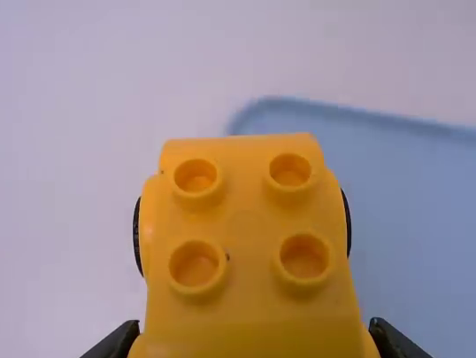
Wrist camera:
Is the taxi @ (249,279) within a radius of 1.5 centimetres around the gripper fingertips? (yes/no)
No
